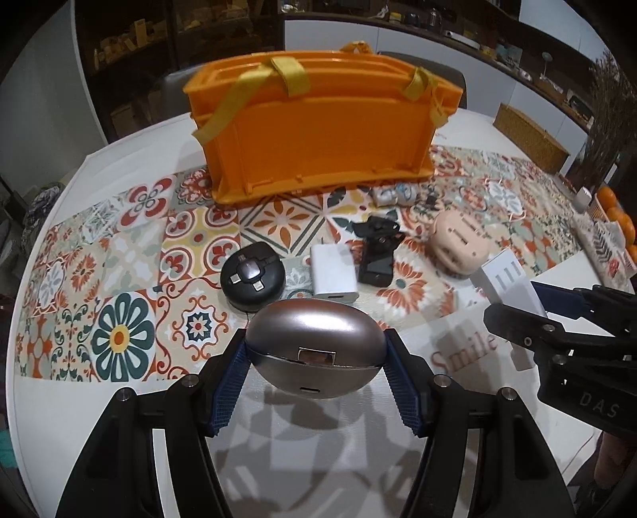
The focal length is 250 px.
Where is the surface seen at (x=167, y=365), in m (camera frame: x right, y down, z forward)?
(-0.123, 0.079, 0.166)

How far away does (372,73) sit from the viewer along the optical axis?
0.163 meters

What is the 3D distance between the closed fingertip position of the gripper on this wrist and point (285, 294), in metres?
0.081

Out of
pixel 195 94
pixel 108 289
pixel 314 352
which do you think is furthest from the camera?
pixel 108 289

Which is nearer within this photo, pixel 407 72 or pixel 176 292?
pixel 176 292

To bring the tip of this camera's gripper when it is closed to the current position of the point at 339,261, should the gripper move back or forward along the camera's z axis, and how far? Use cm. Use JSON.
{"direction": "forward", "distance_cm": 6.8}

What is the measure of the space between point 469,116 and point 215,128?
77.2cm

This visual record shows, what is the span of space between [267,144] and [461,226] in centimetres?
20.8

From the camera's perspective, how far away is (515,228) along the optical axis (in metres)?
0.270

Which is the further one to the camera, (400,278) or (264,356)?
(400,278)

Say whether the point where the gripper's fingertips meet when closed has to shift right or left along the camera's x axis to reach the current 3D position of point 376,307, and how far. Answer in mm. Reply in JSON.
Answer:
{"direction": "right", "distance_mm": 52}

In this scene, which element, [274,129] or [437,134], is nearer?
[274,129]

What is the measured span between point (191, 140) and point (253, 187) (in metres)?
0.242

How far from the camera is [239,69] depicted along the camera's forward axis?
24.4 centimetres

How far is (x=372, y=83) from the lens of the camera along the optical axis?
0.171m

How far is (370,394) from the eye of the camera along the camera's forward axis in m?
0.164

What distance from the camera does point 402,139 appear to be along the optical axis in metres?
0.245

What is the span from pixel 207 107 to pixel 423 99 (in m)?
0.207

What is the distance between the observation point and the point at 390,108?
0.198m

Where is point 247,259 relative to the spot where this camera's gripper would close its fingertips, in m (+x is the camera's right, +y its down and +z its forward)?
(-0.055, -0.044, 0.060)

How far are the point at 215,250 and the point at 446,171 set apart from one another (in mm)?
350

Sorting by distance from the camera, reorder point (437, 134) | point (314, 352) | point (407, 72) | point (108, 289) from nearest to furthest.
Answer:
point (314, 352) < point (108, 289) < point (407, 72) < point (437, 134)

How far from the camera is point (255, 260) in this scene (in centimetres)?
19.2

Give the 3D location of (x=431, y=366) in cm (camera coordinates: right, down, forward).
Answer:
(9.5, 7.9, 17.4)

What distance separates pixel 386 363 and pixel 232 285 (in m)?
0.129

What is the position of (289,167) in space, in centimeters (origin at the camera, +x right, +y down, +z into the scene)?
(-2.8, -11.2, 24.8)

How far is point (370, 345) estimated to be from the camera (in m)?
0.094
